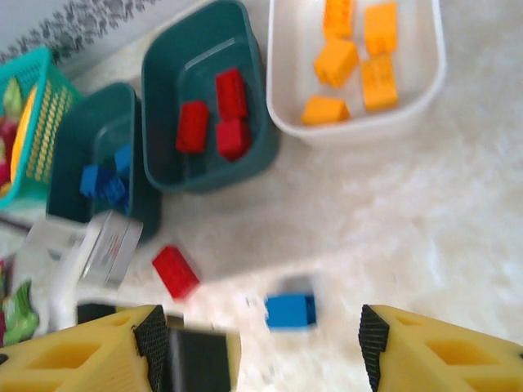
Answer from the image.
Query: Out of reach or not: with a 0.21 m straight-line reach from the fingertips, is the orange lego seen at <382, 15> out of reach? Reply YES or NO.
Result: YES
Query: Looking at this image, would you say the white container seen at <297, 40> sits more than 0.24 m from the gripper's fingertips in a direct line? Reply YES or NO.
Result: YES
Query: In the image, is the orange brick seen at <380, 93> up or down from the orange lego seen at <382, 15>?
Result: Down
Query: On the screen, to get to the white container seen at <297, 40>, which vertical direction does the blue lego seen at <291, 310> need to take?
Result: Up
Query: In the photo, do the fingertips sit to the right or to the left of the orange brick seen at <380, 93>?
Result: Left
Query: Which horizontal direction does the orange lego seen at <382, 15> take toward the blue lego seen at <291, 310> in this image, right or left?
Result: Left
